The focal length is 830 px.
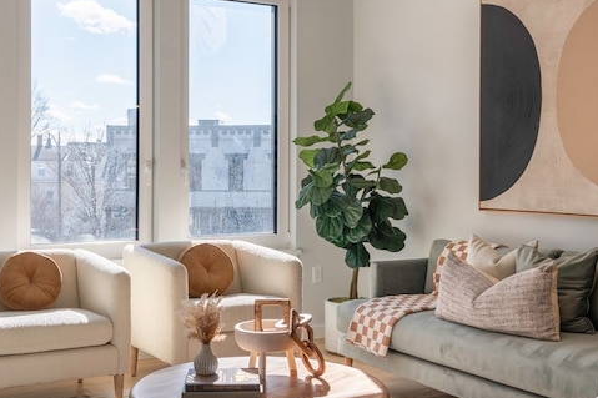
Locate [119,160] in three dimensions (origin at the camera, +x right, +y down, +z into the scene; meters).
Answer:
(-1.11, -0.24, 5.13)

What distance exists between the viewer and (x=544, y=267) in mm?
3665

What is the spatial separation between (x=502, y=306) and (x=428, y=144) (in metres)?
1.71

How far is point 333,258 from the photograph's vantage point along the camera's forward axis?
586cm

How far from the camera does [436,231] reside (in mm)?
5166

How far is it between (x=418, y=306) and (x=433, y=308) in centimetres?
8

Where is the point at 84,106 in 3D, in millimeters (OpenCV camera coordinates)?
(-1307, -562, 5031)

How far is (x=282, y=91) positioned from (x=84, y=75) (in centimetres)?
138

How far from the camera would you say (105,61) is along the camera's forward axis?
509 cm

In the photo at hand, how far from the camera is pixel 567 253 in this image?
3.97m

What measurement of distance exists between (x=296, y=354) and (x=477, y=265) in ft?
3.29

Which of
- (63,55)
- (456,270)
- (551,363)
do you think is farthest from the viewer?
(63,55)

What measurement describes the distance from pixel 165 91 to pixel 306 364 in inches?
99.9

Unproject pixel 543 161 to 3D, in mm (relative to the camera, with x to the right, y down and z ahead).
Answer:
(1274, -196, 4386)

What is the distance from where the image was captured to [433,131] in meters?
5.17

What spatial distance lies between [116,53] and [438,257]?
7.60 feet

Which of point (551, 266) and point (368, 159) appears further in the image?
point (368, 159)

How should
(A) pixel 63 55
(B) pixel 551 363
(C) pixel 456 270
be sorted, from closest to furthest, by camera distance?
(B) pixel 551 363, (C) pixel 456 270, (A) pixel 63 55

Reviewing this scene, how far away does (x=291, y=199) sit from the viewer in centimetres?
573

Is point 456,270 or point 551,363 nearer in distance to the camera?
point 551,363

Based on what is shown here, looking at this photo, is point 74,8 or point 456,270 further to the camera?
point 74,8

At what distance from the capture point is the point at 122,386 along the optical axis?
4.10 m

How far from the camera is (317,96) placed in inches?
227
